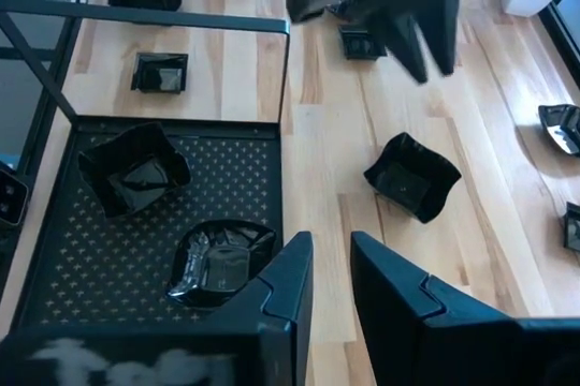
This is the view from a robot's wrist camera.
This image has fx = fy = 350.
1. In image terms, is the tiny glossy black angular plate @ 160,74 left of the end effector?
yes
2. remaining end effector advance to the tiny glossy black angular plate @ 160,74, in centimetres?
35.8 cm
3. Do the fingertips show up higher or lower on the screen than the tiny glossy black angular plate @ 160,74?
lower
